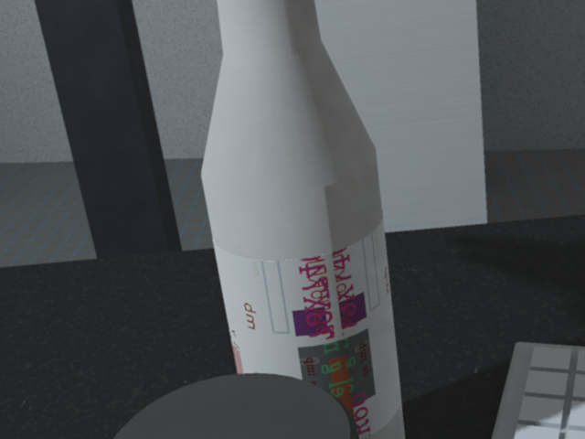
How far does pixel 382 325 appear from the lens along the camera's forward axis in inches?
12.27

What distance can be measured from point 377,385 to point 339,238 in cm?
6.1

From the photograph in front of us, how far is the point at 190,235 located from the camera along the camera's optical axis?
2.393m

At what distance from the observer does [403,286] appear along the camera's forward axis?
0.501m

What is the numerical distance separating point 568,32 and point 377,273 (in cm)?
235.0

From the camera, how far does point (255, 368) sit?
1.023 ft

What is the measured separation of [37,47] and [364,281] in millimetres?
2880

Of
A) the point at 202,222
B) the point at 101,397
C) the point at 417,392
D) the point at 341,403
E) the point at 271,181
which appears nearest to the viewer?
the point at 341,403

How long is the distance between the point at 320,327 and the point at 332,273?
0.020m

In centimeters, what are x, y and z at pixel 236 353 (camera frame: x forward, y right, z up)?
(32.2, -2.0, -4.8)

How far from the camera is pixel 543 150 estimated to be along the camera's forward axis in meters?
2.623

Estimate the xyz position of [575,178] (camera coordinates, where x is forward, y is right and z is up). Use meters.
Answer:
(2.399, 0.759, 0.109)

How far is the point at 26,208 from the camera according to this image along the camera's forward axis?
9.017 ft

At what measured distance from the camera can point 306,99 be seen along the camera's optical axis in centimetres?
27.7

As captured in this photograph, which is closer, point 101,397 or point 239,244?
point 239,244

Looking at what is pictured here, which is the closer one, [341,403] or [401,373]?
[341,403]

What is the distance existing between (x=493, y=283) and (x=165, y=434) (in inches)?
11.49

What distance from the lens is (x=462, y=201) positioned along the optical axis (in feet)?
5.092

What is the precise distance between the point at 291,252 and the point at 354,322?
0.115 feet

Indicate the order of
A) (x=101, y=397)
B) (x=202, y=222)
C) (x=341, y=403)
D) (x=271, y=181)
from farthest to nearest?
(x=202, y=222), (x=101, y=397), (x=271, y=181), (x=341, y=403)

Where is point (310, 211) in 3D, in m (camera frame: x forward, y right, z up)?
(0.280, 0.006, 0.002)

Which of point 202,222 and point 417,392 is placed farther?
point 202,222

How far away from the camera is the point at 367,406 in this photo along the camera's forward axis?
31.5 centimetres
